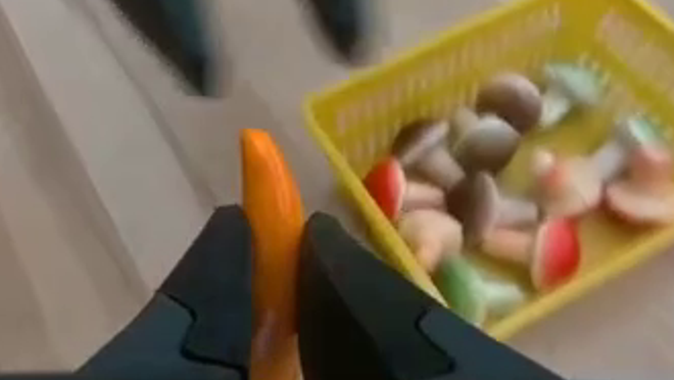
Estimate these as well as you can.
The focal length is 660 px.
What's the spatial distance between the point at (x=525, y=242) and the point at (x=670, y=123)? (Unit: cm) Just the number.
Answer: 8.3
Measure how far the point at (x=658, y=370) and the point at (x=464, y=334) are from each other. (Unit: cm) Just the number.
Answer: 23.7
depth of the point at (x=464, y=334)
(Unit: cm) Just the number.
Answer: 7.2
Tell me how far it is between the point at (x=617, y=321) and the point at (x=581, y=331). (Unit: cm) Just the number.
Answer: 1.5
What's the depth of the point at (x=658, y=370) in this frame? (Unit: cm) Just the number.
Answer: 27.8
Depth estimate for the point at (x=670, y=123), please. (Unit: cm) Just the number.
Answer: 30.2
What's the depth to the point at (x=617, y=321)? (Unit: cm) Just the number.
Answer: 28.7
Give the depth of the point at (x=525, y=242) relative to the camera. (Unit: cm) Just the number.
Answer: 28.0
